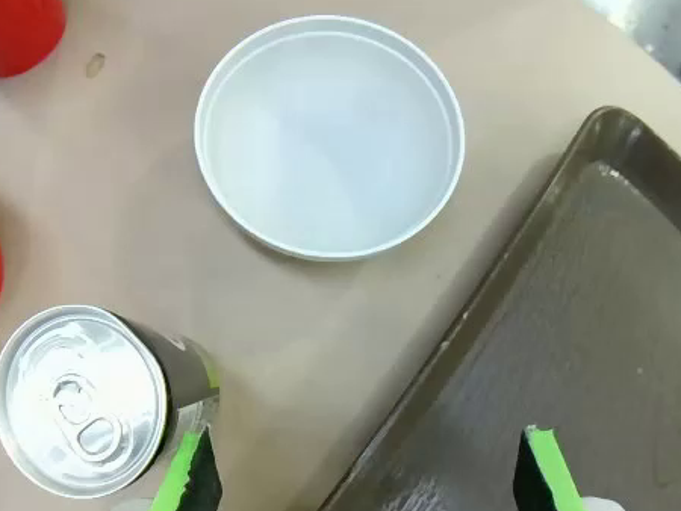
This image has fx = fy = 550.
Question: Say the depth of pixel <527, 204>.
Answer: It's 0.273 m away.

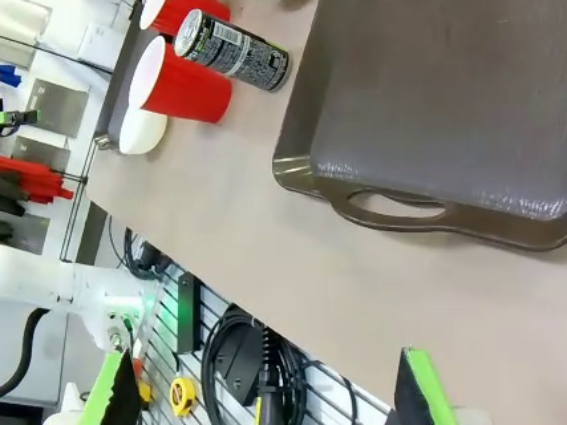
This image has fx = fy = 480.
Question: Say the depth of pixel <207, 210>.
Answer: It's 0.570 m away.

